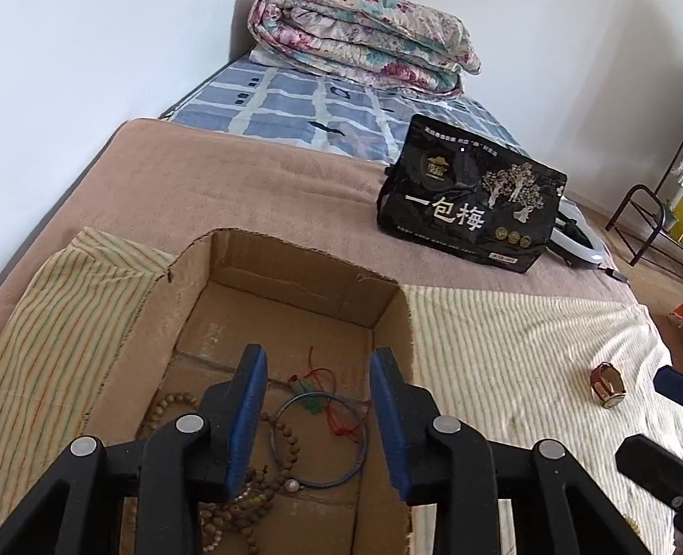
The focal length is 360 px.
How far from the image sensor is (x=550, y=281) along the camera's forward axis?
487 millimetres

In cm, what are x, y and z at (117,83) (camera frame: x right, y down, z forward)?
(-31.4, -27.6, 38.3)

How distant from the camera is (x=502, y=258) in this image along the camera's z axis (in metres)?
0.451

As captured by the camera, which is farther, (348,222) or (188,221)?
(348,222)

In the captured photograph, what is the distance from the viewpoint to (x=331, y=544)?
0.609 feet

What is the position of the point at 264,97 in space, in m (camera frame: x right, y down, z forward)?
(-0.171, -0.411, 0.738)

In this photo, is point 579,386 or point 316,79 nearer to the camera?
point 579,386

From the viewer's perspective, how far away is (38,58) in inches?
8.08

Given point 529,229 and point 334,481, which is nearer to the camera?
point 334,481

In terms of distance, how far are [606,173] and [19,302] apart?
2521 mm

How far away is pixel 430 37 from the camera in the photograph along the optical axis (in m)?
0.883

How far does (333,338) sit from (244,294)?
8.5 cm

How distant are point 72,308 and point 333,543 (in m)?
0.269

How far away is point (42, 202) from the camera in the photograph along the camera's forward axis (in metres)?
0.296

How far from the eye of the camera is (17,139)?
22.2 cm

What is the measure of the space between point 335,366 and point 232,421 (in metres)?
0.205

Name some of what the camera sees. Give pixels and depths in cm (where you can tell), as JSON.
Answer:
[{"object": "small white pearl", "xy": [295, 487], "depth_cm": 20.7}, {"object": "folded floral quilt", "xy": [362, 37], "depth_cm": 91.5}, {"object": "thin blue bangle", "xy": [351, 473]}, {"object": "open cardboard box", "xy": [292, 259], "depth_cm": 28.4}, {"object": "red-and-green cord pendant", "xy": [315, 405]}]

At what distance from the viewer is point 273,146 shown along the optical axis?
0.518 meters
